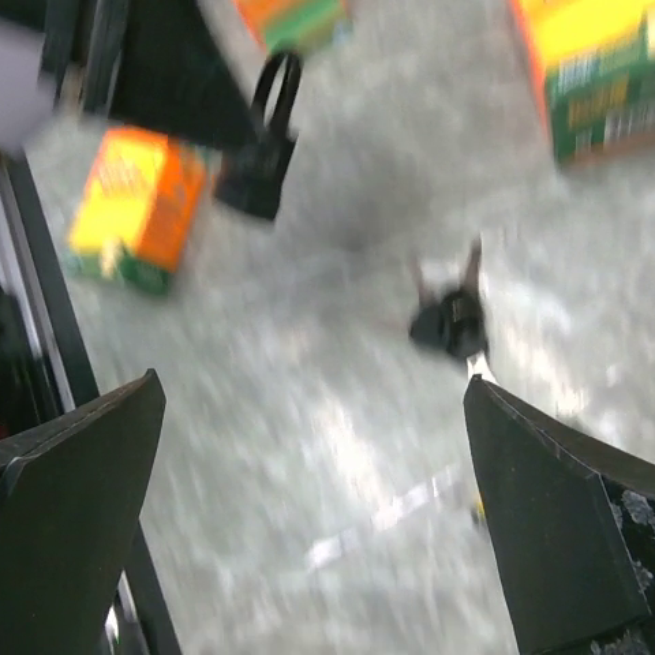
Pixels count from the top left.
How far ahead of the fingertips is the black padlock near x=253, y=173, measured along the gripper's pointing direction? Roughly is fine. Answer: 0.14 meters
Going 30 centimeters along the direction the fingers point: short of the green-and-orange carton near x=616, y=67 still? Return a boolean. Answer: false
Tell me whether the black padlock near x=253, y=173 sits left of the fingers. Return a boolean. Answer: true
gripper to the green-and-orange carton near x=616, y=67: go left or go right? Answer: right
